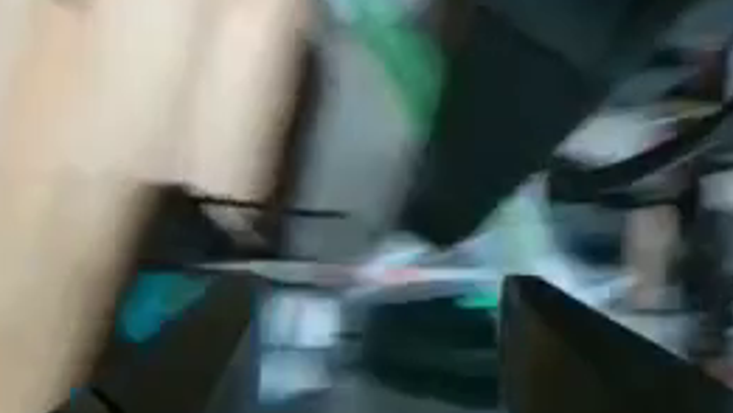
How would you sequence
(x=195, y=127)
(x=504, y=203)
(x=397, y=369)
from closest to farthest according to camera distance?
(x=504, y=203)
(x=397, y=369)
(x=195, y=127)

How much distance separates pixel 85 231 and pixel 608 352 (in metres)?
0.35

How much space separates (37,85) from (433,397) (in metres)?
0.23

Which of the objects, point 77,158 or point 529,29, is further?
point 77,158

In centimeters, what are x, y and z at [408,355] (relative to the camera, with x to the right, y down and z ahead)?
(1.9, 7.0, 44.1)

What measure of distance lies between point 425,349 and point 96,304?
0.16 m

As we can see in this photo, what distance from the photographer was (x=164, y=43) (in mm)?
443

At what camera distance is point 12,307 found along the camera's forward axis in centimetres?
36.8

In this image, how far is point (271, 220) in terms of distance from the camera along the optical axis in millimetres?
452

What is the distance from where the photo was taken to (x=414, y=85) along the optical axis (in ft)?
0.54

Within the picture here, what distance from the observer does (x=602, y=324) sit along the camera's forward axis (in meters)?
0.09

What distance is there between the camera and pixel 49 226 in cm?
38.1

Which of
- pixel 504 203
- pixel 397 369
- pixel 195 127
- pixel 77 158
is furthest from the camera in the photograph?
pixel 195 127

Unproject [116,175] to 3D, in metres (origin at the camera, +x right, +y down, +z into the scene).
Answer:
(-0.118, -0.015, 0.421)

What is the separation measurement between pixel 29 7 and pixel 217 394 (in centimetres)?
32.0

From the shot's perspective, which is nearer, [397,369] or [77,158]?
[77,158]

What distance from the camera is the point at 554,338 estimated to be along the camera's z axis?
89mm

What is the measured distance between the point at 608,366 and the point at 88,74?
0.35 m

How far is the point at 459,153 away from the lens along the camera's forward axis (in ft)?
0.51

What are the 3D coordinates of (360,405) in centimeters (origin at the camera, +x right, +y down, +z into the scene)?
(-0.4, 9.2, 43.1)

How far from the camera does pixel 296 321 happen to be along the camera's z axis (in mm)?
397

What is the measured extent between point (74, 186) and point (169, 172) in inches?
2.94
